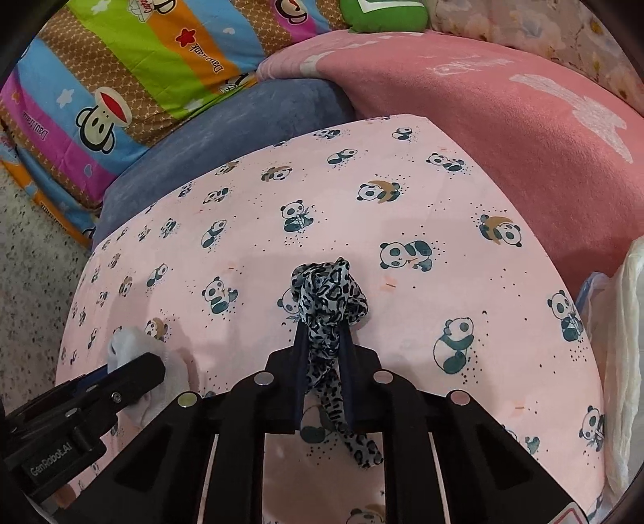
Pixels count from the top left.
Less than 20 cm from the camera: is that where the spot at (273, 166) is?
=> No
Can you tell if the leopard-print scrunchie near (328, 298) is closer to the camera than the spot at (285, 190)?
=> Yes
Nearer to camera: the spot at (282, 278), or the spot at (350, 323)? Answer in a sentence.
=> Comparing how far the spot at (282, 278) and the spot at (350, 323) are from the camera, the nearer is the spot at (350, 323).
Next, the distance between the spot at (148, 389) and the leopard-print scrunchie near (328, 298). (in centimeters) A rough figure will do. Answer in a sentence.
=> The distance from the spot at (148, 389) to the leopard-print scrunchie near (328, 298) is 11 cm.
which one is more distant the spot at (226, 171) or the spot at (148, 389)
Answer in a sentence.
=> Of the two, the spot at (226, 171) and the spot at (148, 389), the farther is the spot at (226, 171).
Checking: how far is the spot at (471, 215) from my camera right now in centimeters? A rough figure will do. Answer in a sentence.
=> The range from the camera to the spot at (471, 215) is 16 cm.
